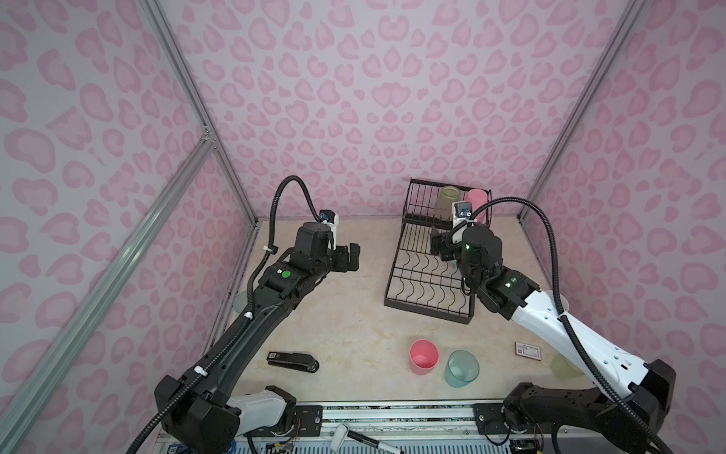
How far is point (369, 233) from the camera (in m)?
1.18
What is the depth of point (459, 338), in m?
0.90
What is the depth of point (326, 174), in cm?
109.5
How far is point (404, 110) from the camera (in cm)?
91.9
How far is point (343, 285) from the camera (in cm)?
102.3
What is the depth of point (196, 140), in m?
0.90
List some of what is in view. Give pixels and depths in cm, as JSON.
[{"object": "small red white card", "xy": [520, 349], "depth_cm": 85.9}]
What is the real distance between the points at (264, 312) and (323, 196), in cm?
76.5
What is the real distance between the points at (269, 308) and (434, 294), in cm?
62.6
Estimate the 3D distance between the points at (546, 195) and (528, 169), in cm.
13.4
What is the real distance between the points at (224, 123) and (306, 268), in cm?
69.1
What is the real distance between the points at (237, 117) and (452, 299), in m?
0.93
